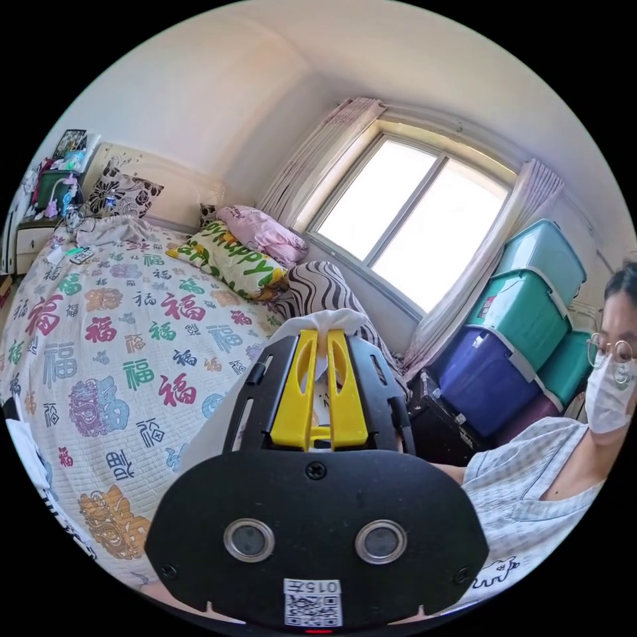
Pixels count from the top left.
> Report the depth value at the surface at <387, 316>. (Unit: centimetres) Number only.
138.8
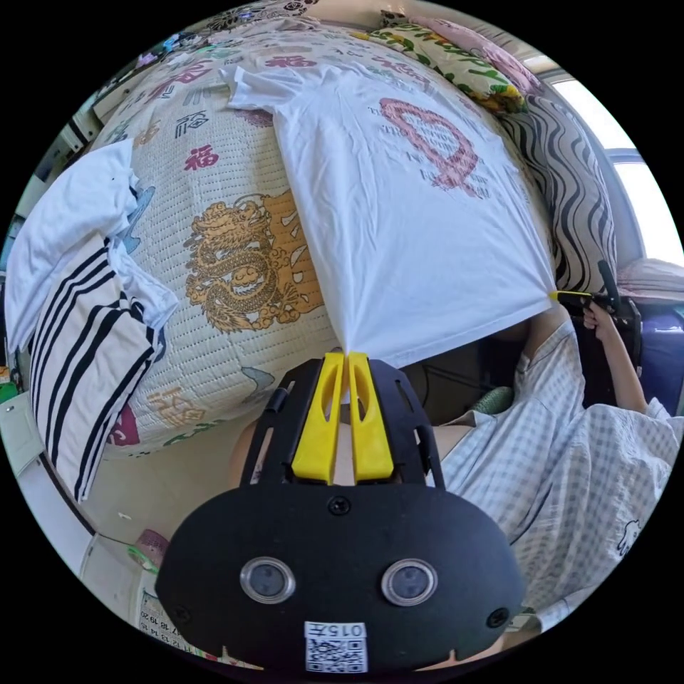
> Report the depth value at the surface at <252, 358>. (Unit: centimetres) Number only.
19.1
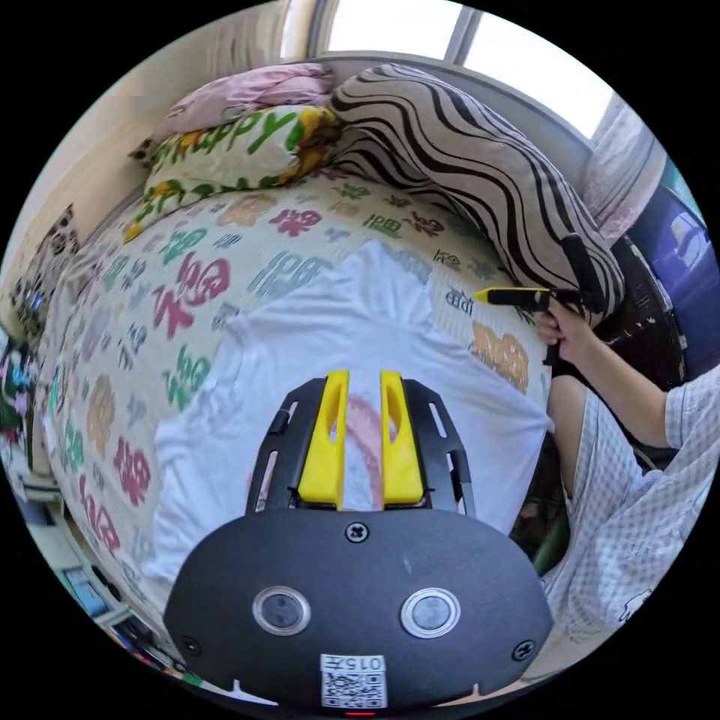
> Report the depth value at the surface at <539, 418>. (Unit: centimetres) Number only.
37.5
